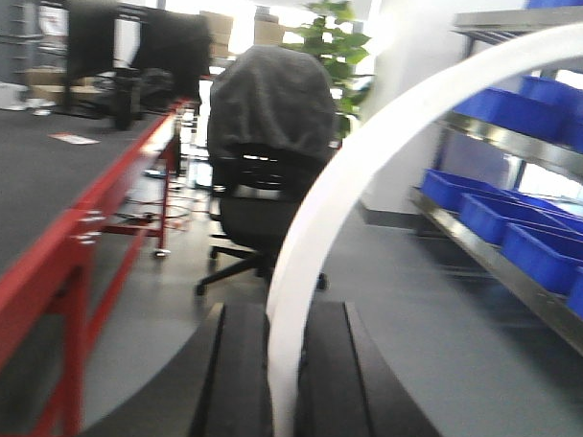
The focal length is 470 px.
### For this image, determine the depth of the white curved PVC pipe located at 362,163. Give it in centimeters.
9.7 centimeters

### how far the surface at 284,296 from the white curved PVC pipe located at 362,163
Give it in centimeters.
3.1 centimeters

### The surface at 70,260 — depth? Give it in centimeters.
87.3 centimeters

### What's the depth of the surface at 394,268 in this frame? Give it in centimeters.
265.8 centimeters

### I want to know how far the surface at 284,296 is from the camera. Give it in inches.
3.8 inches

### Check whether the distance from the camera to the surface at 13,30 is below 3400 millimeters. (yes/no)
yes

